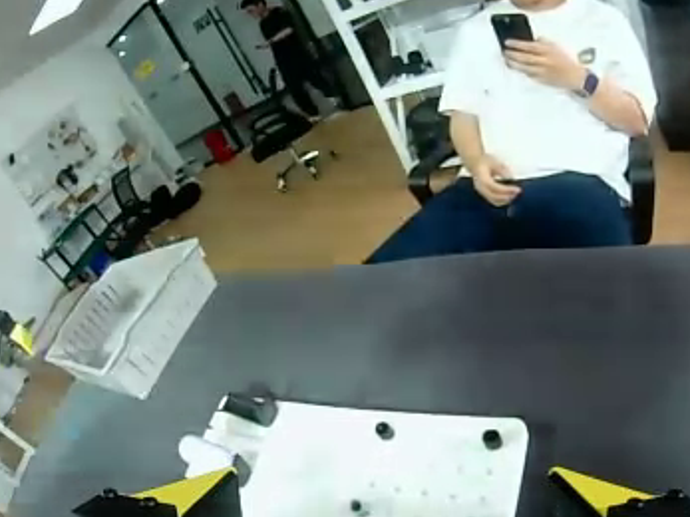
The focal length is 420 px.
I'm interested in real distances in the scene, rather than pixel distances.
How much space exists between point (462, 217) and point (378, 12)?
5.330 feet

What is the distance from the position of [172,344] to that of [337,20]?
1659 mm

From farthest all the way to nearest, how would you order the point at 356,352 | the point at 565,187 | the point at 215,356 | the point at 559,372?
the point at 565,187 > the point at 215,356 > the point at 356,352 > the point at 559,372

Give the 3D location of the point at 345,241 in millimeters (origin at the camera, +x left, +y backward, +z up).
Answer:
(1, -2089, 84)

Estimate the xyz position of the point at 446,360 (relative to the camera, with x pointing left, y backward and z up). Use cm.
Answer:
(-8.0, -32.1, -8.1)

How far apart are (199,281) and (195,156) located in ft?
15.733

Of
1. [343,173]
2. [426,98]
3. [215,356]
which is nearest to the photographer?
[215,356]

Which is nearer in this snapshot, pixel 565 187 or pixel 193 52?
pixel 565 187

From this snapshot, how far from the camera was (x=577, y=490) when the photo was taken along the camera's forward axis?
7.7 cm

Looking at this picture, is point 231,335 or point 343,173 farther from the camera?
point 343,173

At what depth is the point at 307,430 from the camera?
326mm

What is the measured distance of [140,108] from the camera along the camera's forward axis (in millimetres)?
4421

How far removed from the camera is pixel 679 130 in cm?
142.4

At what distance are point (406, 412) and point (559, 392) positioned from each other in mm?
116

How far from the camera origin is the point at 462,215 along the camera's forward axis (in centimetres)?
86.6

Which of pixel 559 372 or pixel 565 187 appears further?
pixel 565 187

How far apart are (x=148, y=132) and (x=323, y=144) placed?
7.942ft

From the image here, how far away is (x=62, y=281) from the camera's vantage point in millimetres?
3253

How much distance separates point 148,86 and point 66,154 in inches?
52.28

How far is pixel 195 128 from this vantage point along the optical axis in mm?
4662

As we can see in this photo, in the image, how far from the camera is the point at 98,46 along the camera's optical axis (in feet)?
12.800

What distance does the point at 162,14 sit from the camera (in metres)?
3.805

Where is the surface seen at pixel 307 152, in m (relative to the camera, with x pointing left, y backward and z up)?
(0.334, -3.514, 0.910)
